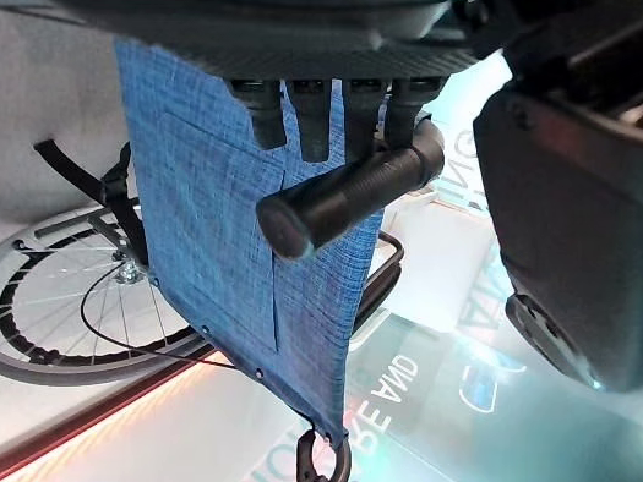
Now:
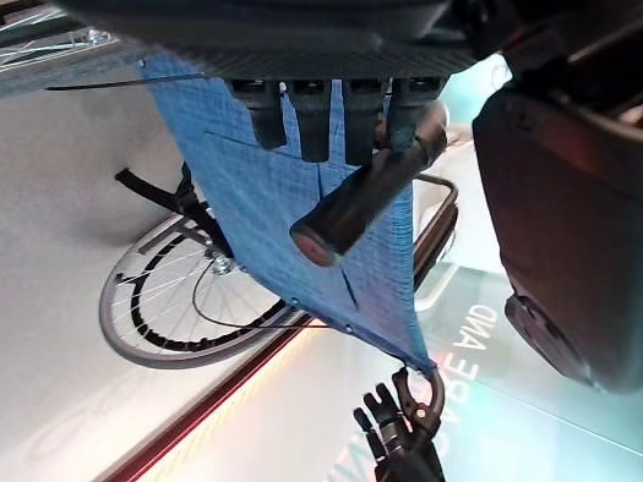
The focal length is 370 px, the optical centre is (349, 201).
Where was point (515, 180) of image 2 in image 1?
on the gripper
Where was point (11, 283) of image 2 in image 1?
out of view
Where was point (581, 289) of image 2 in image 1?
on the gripper
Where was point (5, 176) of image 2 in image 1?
out of view
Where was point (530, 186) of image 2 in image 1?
on the gripper
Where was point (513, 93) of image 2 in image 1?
on the gripper
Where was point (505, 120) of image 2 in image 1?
on the gripper
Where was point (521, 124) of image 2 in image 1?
on the gripper
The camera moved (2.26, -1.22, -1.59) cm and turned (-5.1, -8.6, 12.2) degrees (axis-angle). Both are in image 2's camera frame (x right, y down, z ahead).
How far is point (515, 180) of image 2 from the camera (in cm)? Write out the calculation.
Match in image 1: it moves with the camera, so can't triangulate
Depth by eye ≈ 7.2 cm
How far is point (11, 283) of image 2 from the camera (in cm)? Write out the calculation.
Match in image 1: out of view, so can't triangulate
Depth by eye ≈ 69.0 cm
